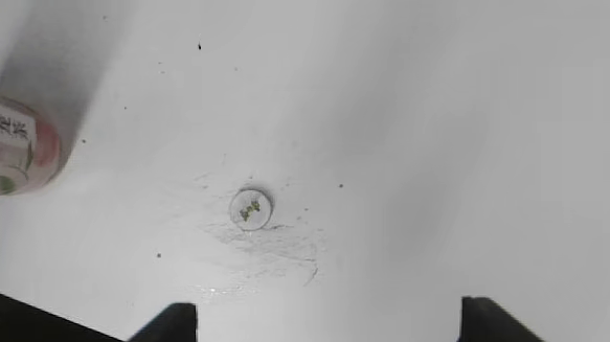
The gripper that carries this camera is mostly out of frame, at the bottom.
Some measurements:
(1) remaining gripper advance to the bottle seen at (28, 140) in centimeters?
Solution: About 21.0cm
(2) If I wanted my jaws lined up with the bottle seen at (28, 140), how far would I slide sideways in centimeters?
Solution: Left 17.8cm
